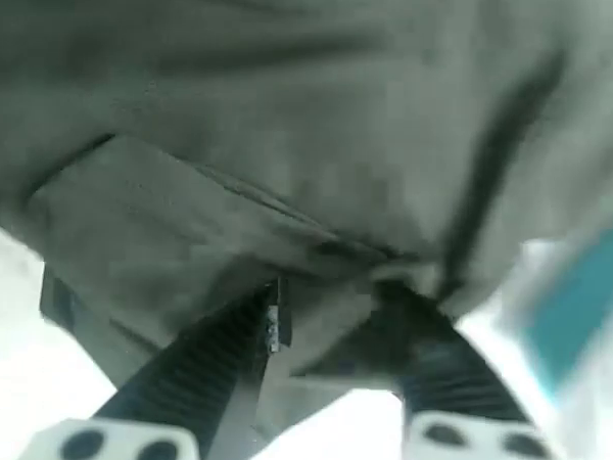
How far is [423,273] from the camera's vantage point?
150mm

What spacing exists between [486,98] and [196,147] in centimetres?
8.7

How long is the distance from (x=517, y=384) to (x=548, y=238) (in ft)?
0.213

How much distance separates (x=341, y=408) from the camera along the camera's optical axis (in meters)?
0.186

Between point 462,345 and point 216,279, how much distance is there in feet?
0.252

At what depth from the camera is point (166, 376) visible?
0.092m

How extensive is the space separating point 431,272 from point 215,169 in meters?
0.076

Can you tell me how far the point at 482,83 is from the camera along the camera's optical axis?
0.446ft

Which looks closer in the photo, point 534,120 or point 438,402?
point 438,402

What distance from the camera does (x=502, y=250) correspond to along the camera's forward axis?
0.149 meters

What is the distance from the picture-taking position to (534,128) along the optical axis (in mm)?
137

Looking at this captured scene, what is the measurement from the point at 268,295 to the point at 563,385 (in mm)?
100

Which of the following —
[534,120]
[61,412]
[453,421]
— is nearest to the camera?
[453,421]

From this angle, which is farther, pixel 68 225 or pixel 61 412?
pixel 61 412

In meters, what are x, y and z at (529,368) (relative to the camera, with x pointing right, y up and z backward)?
(0.079, -0.049, -0.167)

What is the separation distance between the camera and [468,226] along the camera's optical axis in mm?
148

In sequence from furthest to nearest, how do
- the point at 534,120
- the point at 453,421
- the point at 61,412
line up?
1. the point at 61,412
2. the point at 534,120
3. the point at 453,421

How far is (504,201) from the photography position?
0.143 meters

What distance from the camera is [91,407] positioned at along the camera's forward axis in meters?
0.181

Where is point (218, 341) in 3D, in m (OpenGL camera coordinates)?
(-0.020, -0.025, -0.105)

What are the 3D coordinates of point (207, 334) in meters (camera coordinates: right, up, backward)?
(-0.023, -0.024, -0.107)

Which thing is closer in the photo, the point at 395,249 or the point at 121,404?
the point at 121,404

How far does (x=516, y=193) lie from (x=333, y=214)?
5.6cm
